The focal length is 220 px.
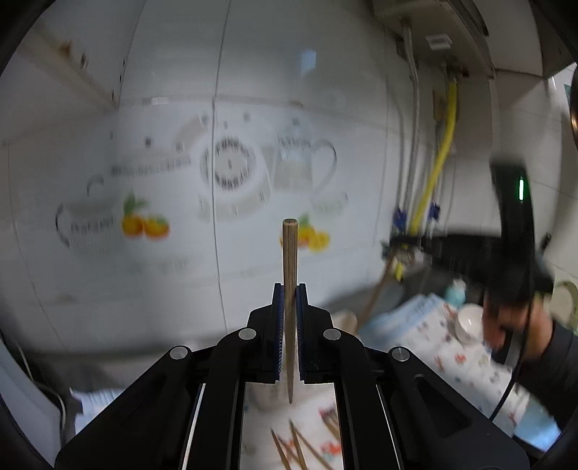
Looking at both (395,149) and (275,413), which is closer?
(275,413)

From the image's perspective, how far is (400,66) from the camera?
354 millimetres

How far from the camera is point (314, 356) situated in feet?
0.235

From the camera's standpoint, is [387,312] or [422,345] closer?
[422,345]

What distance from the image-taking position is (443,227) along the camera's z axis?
59.0 centimetres

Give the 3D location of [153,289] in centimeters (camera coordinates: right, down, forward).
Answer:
(-19.3, 7.8, 26.4)

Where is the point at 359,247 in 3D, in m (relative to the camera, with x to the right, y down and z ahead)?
(0.143, 0.028, 0.448)

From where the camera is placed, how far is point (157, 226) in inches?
9.63

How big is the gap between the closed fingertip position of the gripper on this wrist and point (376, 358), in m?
0.070

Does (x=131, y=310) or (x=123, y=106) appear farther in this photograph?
(x=131, y=310)

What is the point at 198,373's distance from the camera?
63mm

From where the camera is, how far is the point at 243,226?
30.6 centimetres

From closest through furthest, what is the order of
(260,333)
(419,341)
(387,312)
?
(260,333) → (419,341) → (387,312)

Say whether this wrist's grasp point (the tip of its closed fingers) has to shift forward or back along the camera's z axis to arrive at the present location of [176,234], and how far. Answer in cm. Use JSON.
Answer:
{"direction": "forward", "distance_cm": 13.0}

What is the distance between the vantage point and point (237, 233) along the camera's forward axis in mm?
305

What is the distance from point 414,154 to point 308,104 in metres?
0.241

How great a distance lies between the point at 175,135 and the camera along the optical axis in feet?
0.724

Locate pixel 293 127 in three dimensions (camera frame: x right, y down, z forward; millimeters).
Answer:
(4, -152, 293)

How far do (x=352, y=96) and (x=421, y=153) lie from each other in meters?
0.268

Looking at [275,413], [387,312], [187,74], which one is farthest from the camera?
[387,312]

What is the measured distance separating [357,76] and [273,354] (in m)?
0.422

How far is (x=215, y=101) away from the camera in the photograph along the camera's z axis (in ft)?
0.753

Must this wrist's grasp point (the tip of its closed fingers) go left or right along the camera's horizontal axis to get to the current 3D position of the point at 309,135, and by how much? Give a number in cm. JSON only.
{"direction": "right", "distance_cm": 2.8}

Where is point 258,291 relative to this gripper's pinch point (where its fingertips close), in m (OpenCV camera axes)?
(-0.053, 0.060, 0.225)

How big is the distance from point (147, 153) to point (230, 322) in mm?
287

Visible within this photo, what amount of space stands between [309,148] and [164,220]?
0.228m

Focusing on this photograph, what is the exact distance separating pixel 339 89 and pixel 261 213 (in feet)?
0.797
